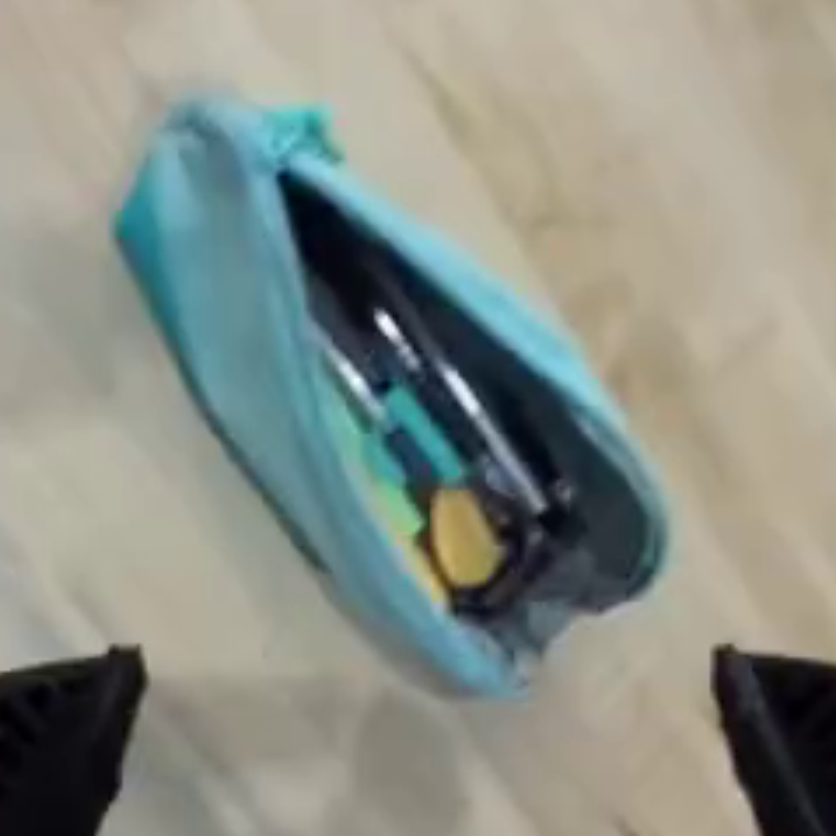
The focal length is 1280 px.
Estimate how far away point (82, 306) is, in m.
0.460
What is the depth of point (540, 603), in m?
0.488
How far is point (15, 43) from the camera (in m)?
0.450
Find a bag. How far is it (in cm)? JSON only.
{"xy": [243, 190], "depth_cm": 40.2}
